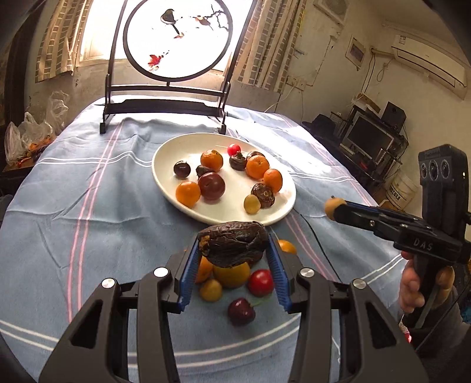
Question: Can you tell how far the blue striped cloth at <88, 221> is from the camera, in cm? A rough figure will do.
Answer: ~19 cm.

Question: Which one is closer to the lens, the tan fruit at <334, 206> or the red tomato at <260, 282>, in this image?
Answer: The tan fruit.

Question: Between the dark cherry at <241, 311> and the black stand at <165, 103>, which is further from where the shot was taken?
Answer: The black stand.

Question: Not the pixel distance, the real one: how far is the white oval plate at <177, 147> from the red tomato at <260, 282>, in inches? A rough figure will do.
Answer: ~11 in.

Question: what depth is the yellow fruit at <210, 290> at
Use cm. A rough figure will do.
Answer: ~16 cm.

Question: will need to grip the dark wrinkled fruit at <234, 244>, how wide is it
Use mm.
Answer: ~28 mm.

